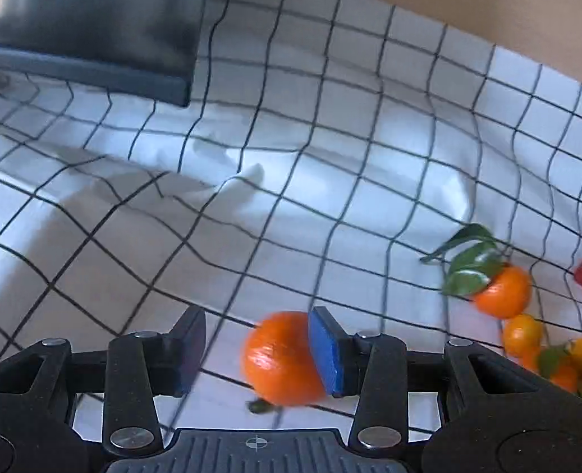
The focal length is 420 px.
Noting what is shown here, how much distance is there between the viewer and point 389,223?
1.011ft

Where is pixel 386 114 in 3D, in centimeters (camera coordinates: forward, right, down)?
(30.8, 7.4, -9.2)

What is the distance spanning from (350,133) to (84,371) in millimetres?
276

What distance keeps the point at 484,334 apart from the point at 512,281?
4.1 cm

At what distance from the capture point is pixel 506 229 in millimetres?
320

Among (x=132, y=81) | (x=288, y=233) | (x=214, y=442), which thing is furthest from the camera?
(x=288, y=233)

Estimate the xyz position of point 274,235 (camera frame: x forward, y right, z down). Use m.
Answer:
(0.304, -0.012, -0.001)

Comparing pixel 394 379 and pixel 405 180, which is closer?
pixel 394 379

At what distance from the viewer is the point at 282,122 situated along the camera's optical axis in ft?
1.073

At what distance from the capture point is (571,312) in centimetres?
30.3

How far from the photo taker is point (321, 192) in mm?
306

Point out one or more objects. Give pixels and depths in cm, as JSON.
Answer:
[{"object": "lone mandarin", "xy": [282, 358], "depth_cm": 18.5}]

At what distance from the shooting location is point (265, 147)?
320 millimetres

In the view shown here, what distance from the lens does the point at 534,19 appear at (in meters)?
0.282

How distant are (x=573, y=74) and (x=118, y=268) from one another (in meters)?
0.395

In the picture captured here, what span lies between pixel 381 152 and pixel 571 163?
0.203 metres

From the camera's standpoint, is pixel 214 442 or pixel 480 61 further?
pixel 480 61

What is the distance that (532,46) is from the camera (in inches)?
11.63
